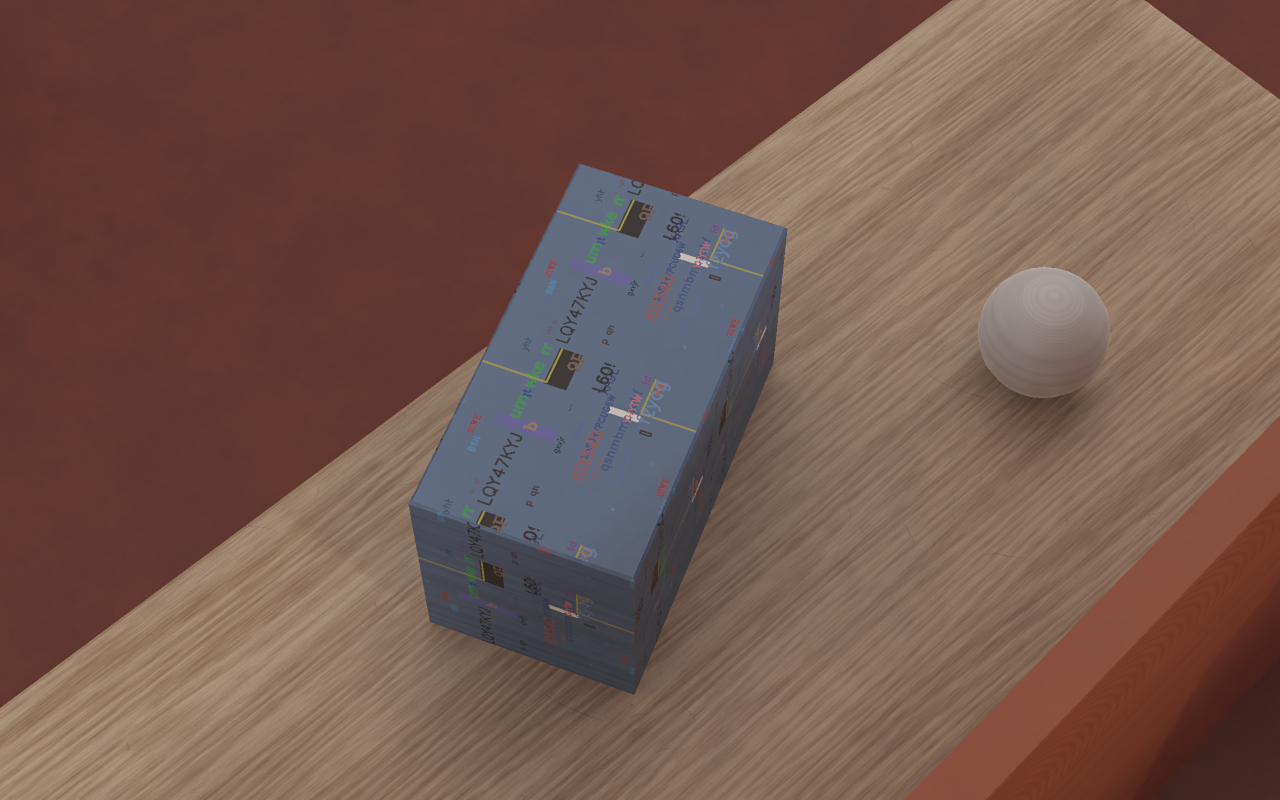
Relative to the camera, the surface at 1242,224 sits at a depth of 710 millimetres.
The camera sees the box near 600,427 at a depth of 584 millimetres.
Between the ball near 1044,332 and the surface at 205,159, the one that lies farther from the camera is the surface at 205,159.
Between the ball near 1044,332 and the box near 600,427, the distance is 146 millimetres.
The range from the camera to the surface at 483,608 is 611 millimetres.
